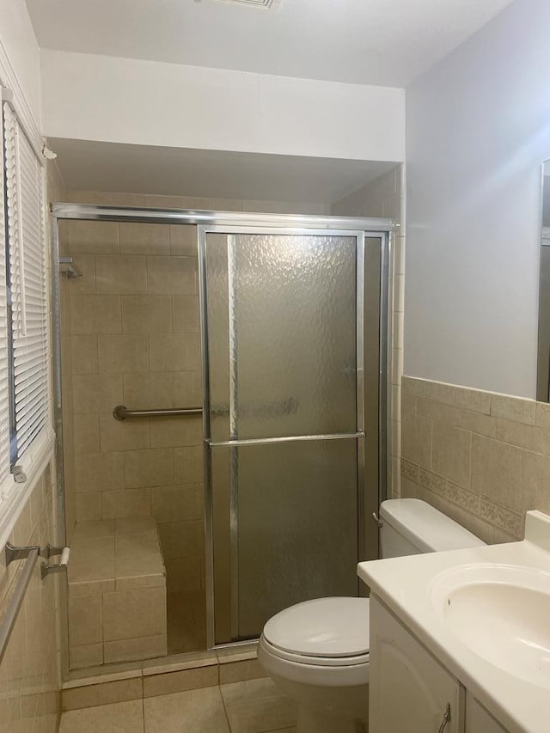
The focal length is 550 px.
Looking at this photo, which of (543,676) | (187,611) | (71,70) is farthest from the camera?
(187,611)

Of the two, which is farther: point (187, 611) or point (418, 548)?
point (187, 611)

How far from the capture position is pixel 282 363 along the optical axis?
2217 mm

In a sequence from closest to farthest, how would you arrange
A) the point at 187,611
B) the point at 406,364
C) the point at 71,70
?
1. the point at 71,70
2. the point at 406,364
3. the point at 187,611

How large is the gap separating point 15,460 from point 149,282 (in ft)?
5.90

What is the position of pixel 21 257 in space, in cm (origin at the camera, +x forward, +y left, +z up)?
(148, 68, 29)

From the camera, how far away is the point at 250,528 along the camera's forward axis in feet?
7.39

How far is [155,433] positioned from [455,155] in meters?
2.08

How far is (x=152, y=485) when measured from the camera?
3.10 metres

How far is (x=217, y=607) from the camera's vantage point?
2.26m

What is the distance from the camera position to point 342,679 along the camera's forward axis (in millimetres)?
1627

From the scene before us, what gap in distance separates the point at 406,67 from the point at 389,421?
4.64 ft

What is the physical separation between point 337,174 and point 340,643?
192 cm

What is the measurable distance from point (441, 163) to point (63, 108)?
1.38 metres

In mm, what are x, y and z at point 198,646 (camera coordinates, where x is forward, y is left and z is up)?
(2508, 348, -1283)

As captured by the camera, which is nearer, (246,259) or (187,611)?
(246,259)

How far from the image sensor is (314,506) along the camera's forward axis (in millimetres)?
2328

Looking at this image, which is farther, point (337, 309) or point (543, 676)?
point (337, 309)

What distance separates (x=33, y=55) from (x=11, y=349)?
1.09m

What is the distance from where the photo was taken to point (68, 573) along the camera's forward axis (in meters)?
2.28

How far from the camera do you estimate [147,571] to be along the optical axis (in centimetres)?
232

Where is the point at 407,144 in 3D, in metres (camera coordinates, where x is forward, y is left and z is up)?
(2.28, -0.55, 0.92)

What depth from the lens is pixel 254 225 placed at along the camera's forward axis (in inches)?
84.5
